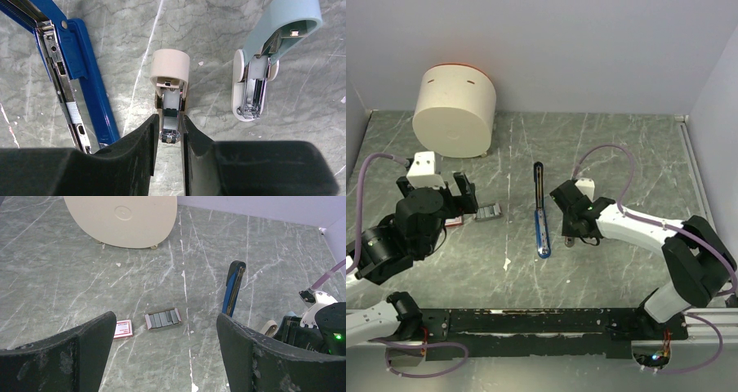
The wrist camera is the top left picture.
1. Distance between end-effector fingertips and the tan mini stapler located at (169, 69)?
Looks like 65 millimeters.
